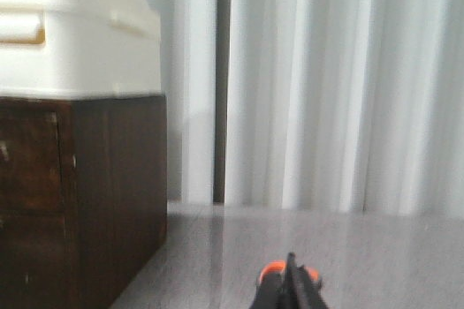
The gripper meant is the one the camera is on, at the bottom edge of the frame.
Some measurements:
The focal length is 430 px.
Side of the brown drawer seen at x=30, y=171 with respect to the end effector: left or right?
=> left
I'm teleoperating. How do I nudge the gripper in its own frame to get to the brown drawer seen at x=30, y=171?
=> left: 20.9 cm; down: 4.4 cm; forward: 24.1 cm
